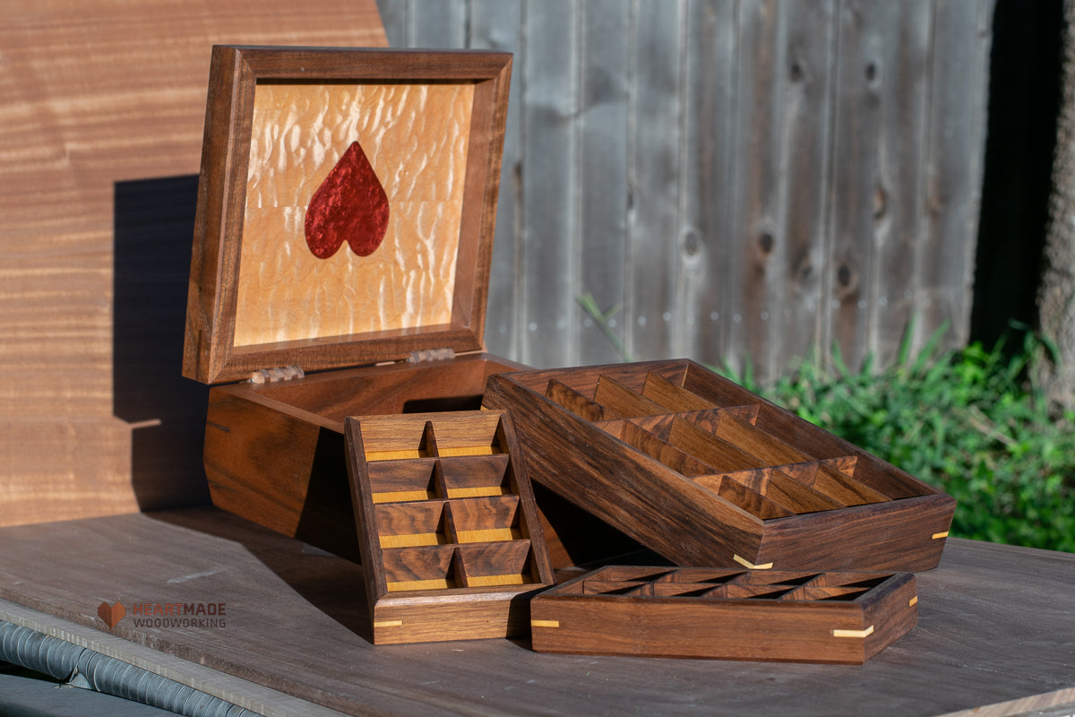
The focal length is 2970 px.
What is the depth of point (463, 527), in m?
2.344
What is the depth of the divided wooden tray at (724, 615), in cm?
225.7
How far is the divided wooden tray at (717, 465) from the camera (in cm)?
239.3
